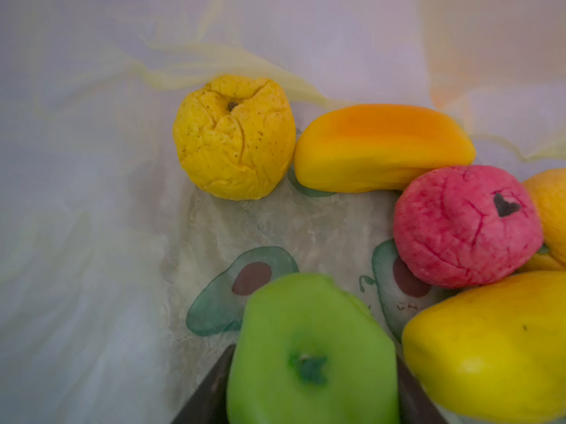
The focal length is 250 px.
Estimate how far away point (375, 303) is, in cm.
14.8
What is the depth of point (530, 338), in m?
0.10
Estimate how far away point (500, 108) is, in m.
0.27
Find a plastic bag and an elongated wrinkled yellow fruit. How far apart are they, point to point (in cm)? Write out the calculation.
Plastic bag: at (90, 244), depth ≈ 14.7 cm
Elongated wrinkled yellow fruit: at (366, 148), depth ≈ 15.1 cm
Gap in the image plane ≈ 17.3 cm
Depth gap = 15.1 - 14.7 = 0.4 cm
Straight-line distance = √(gap in the image plane² + depth gap²) = √(17.3² + 0.4²) = 17.3 cm
